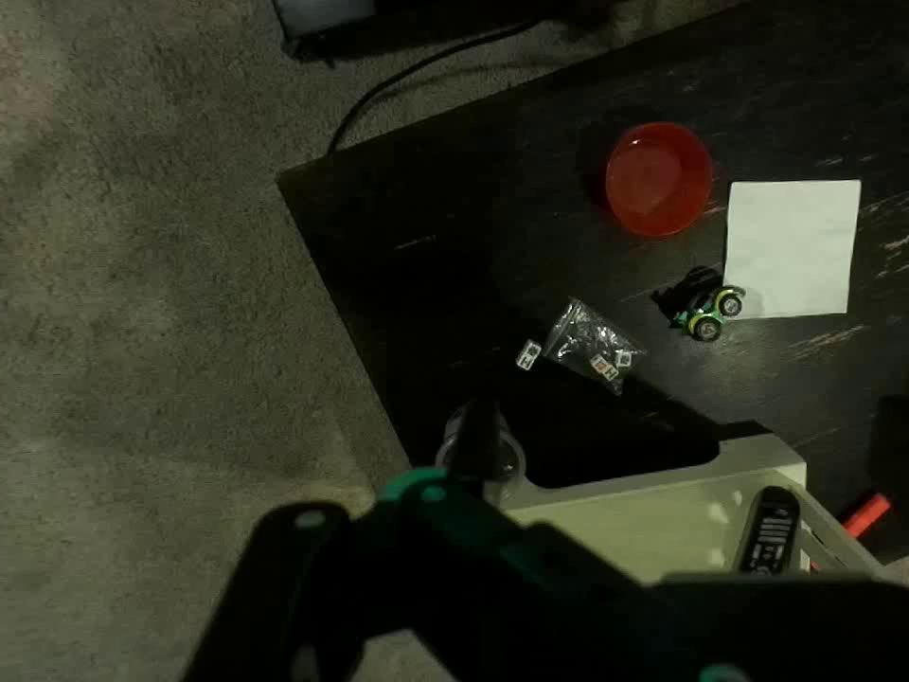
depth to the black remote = 85 cm
